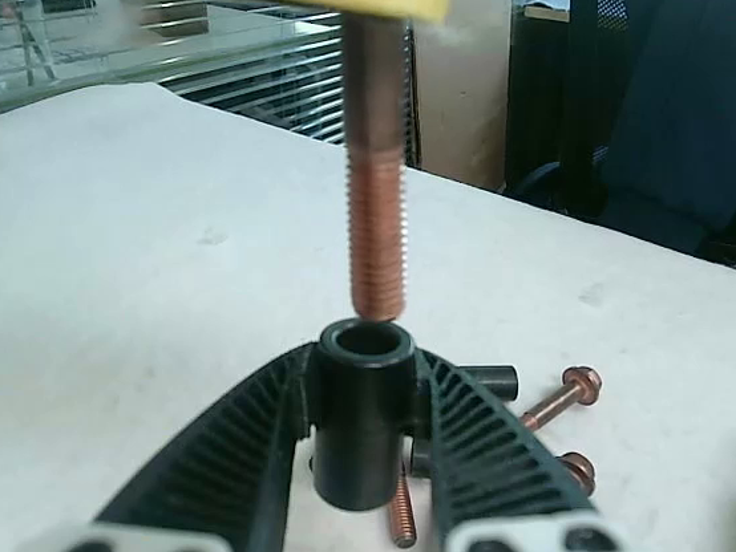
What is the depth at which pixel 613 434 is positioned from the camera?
0.939 ft

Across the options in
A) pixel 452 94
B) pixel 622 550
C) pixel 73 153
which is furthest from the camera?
pixel 452 94

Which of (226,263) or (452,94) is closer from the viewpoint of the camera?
(226,263)

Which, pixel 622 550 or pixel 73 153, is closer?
pixel 622 550

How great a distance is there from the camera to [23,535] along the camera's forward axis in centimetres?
23.6

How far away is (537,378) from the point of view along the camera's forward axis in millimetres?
317

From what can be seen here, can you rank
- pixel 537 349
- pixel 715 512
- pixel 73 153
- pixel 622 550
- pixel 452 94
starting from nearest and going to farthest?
1. pixel 622 550
2. pixel 715 512
3. pixel 537 349
4. pixel 73 153
5. pixel 452 94

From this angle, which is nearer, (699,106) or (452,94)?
(699,106)

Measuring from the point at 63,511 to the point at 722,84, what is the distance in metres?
0.473

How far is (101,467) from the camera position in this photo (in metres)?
0.264

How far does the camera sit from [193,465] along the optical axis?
95 millimetres

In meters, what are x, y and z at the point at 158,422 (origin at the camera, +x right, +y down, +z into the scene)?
(-0.098, 0.069, 0.286)

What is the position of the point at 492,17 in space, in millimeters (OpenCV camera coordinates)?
(255, -531, 1221)

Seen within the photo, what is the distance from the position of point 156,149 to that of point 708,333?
0.483m

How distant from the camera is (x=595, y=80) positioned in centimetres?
56.4

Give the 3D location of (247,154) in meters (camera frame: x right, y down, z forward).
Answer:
(-0.113, -0.115, 0.569)

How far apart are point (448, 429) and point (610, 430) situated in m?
0.217

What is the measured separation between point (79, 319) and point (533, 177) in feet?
1.948

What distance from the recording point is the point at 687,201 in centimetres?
44.9

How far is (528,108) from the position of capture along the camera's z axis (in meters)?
1.488

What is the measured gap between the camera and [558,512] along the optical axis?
0.083 m

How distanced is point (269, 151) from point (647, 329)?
0.376 meters

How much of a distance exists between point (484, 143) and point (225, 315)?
1.126 m
